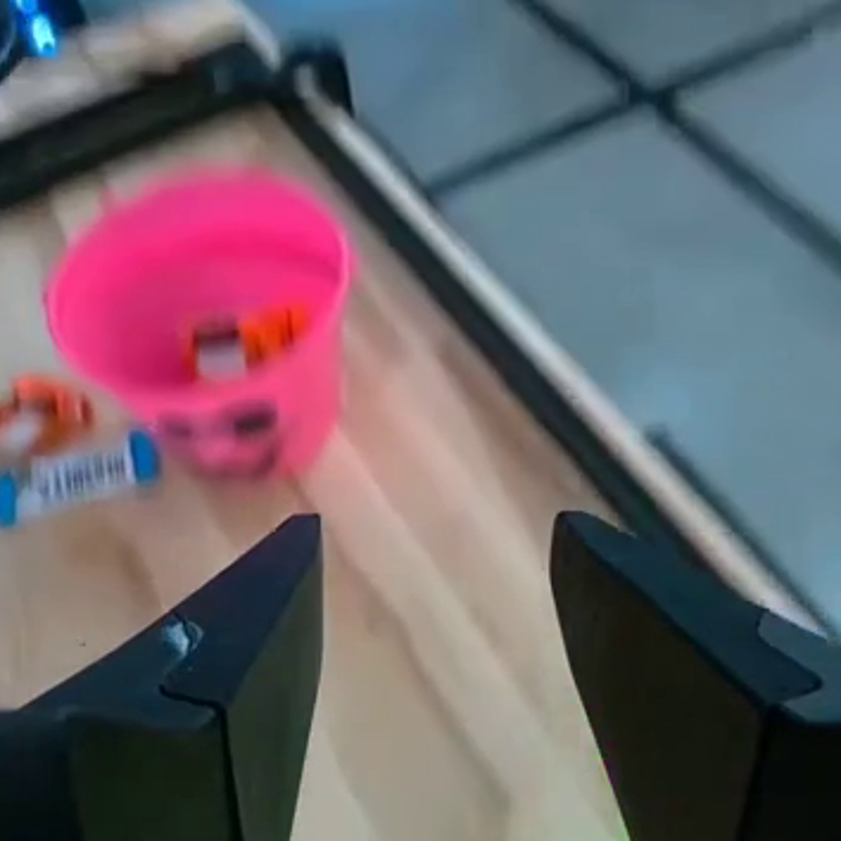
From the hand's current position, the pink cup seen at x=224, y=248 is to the left.
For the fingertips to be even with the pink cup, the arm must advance 35.3 centimetres.
